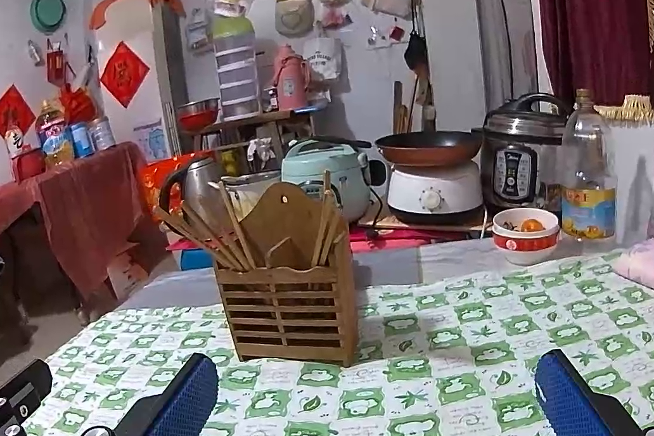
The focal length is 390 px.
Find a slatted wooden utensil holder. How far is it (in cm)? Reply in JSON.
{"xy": [296, 310], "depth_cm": 40.4}
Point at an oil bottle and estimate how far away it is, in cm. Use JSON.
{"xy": [589, 181], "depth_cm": 61.7}
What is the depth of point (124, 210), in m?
1.726
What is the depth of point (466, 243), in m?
0.757
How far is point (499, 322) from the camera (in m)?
0.456
